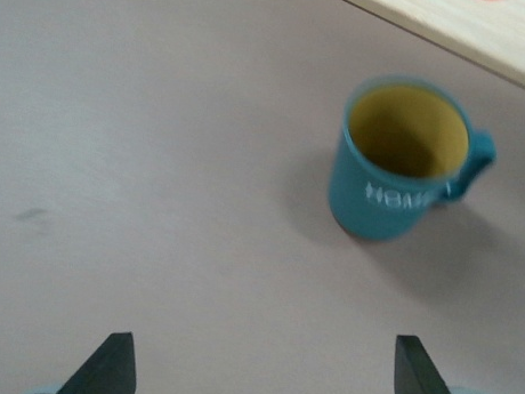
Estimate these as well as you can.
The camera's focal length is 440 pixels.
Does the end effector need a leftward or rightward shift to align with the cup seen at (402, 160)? Right.
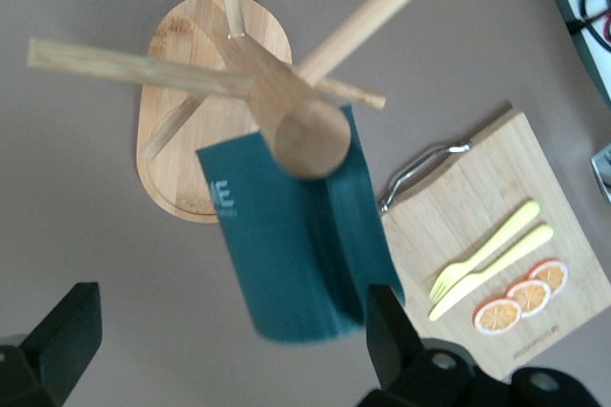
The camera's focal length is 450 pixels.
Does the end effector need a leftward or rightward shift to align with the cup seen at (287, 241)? Right.
